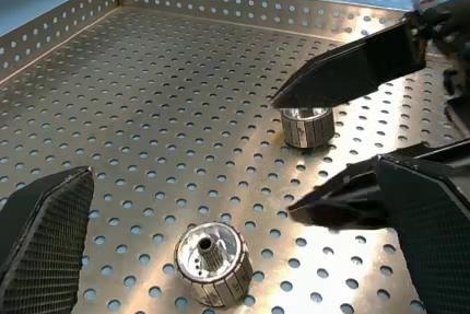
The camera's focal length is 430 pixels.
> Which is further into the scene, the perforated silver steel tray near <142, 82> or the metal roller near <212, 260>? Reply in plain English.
Measured from the camera, the farther of the perforated silver steel tray near <142, 82> and the metal roller near <212, 260> is the perforated silver steel tray.
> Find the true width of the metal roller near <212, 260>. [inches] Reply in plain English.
The physical width of the metal roller near <212, 260> comes out to 1.4 inches.
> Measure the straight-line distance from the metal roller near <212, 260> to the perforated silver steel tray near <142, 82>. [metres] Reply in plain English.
Going straight from the metal roller near <212, 260> to the perforated silver steel tray near <142, 82> covers 0.221 metres.
